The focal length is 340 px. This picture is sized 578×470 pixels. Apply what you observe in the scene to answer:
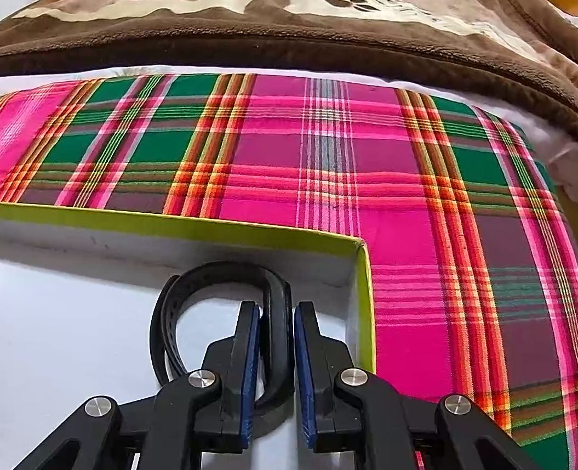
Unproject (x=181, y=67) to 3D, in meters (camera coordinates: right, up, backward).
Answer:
(-0.126, 0.198, -0.351)

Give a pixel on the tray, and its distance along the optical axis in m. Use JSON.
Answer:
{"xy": [364, 294], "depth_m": 0.113}

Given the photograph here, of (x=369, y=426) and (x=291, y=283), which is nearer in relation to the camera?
(x=369, y=426)

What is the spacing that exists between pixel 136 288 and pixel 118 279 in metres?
0.010

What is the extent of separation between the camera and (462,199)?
177 mm

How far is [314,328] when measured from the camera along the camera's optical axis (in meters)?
0.100

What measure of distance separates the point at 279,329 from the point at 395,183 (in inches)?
4.41

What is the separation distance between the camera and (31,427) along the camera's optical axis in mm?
94

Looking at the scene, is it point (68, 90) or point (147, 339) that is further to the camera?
point (68, 90)

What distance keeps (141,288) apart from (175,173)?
0.244ft

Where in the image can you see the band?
(222, 277)

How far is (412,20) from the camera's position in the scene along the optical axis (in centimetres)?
56.1

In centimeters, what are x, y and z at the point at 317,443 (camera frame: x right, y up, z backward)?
(0.7, -4.5, -6.3)

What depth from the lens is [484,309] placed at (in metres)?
0.138

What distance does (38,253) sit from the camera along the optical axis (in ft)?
0.465

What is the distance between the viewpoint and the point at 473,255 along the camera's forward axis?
15.6 centimetres

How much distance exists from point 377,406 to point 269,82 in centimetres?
23.6

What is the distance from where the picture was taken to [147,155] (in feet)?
0.633
